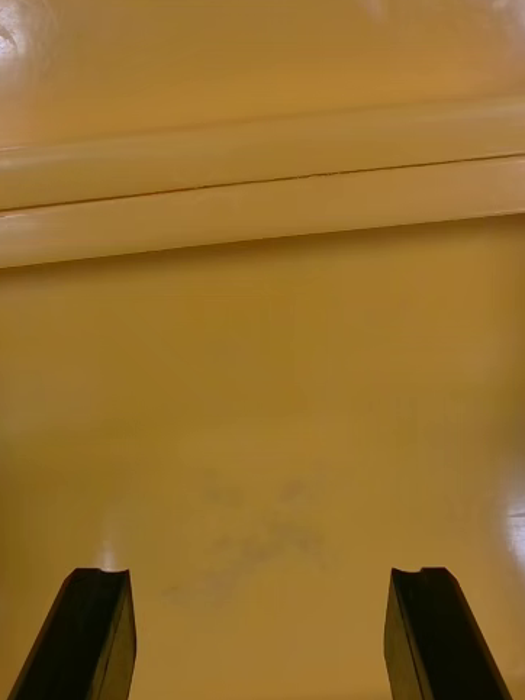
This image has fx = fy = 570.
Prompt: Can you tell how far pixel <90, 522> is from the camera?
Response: 25.6 cm

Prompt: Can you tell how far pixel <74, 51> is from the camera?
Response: 19.6 cm

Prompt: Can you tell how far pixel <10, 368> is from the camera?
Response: 23.3 cm

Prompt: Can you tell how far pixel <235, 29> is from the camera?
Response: 19.3 cm

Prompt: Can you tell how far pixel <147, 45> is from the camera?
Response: 19.5 cm

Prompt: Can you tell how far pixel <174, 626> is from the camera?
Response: 27.2 cm

